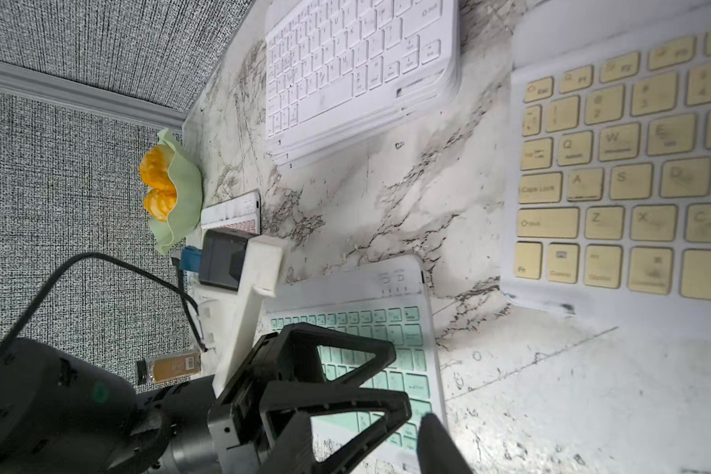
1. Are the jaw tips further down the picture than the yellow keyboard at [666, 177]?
Yes.
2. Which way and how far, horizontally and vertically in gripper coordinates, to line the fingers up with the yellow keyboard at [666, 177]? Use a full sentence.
Aligning the claw with the yellow keyboard at [666, 177] in the end effector's frame takes 12.8 cm right and 5.7 cm up.
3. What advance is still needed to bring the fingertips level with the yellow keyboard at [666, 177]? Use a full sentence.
The approach-axis offset between the TCP and the yellow keyboard at [666, 177] is 7.2 cm.
